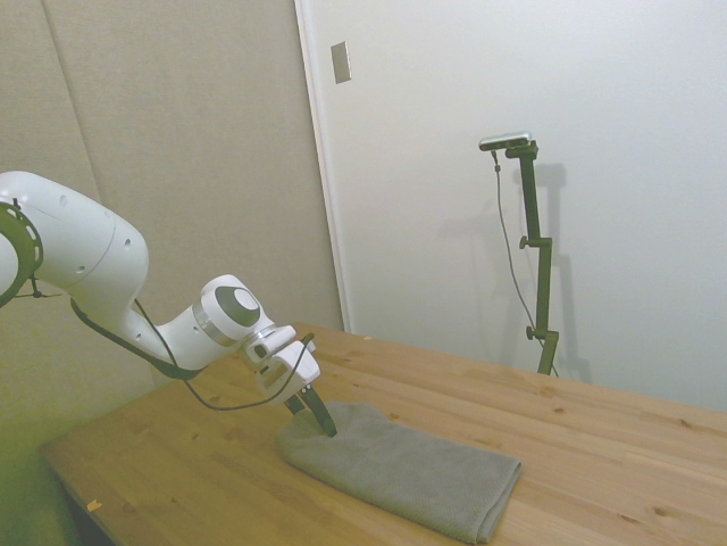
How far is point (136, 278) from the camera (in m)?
0.566
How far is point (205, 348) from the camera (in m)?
0.723
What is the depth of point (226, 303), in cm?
71.7
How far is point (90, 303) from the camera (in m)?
0.560
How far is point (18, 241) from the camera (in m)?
0.402
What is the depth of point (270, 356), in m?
0.772
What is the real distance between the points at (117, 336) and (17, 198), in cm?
24.3
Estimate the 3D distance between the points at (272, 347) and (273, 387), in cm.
12.8
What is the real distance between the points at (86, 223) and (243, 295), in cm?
29.6
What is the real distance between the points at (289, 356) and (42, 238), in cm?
39.2
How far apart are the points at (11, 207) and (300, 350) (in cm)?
45.0
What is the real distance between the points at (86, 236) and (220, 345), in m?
0.289
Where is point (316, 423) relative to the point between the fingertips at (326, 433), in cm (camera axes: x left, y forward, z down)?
2.2, 2.9, -0.9
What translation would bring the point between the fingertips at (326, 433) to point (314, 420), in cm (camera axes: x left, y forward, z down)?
2.6, 3.0, -1.5
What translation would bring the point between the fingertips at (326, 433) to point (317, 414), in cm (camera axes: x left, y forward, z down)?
1.3, -3.3, -4.5
